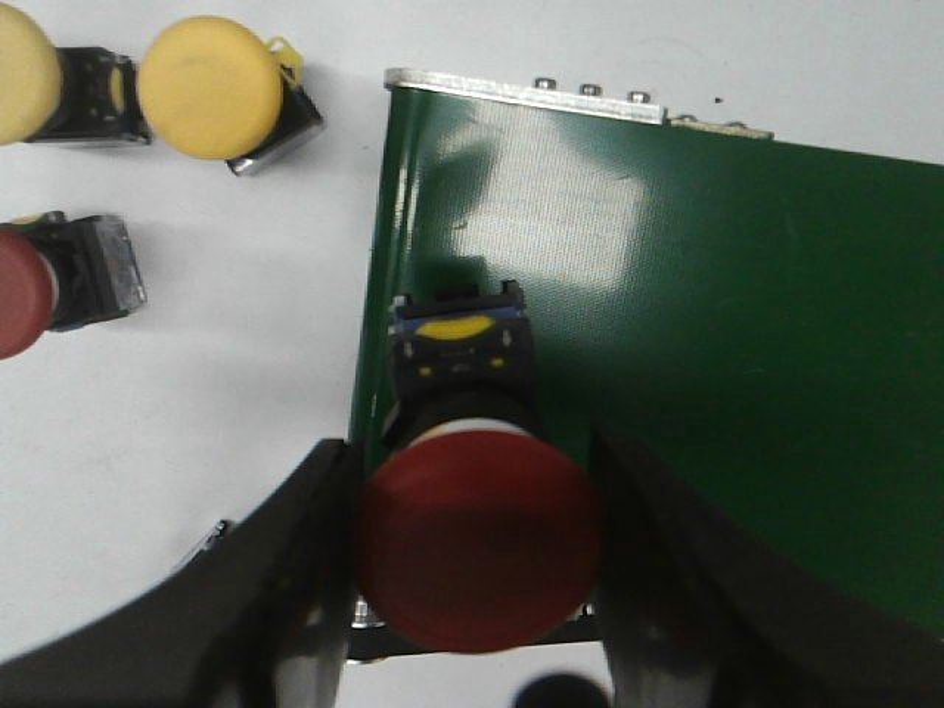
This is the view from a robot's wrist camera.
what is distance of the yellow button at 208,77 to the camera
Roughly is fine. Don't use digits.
eight inches
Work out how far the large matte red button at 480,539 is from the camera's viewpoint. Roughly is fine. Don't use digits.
four inches
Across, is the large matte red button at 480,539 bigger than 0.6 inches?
yes
